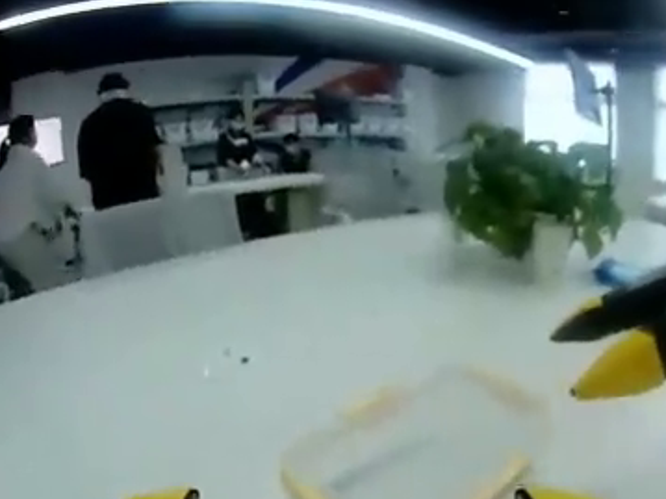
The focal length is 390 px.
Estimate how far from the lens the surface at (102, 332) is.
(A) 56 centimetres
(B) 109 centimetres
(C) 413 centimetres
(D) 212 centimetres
A
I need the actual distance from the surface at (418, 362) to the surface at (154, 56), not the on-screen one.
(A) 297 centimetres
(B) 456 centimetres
B
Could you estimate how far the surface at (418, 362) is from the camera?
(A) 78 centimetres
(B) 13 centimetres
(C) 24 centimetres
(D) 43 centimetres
D
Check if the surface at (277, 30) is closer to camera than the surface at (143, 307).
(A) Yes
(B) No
B
